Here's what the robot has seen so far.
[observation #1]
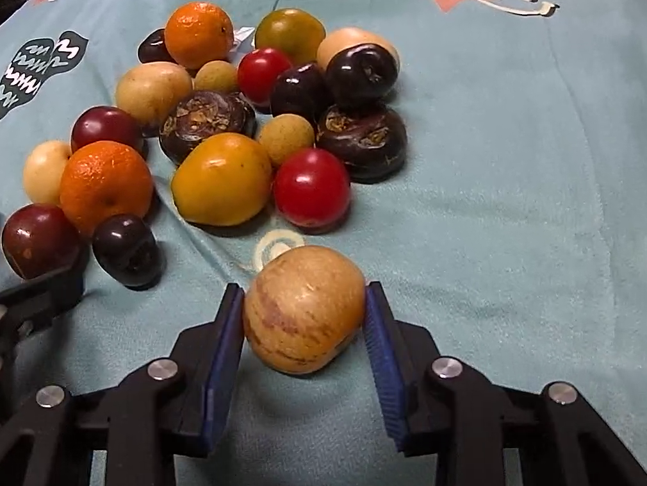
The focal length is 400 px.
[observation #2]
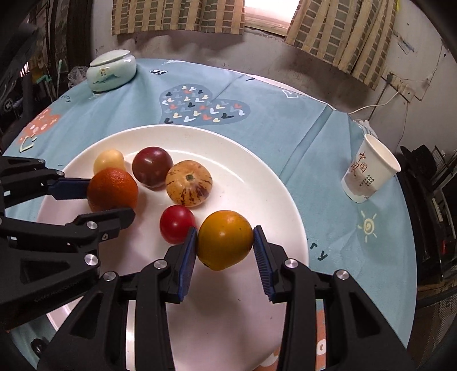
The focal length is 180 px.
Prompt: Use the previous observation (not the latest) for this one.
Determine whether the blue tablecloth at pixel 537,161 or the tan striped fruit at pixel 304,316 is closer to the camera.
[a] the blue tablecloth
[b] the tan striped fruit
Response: [b] the tan striped fruit

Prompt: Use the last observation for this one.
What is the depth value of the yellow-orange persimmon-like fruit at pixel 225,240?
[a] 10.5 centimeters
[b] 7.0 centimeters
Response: [a] 10.5 centimeters

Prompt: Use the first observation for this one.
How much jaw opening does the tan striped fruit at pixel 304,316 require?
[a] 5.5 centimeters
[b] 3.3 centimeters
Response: [b] 3.3 centimeters

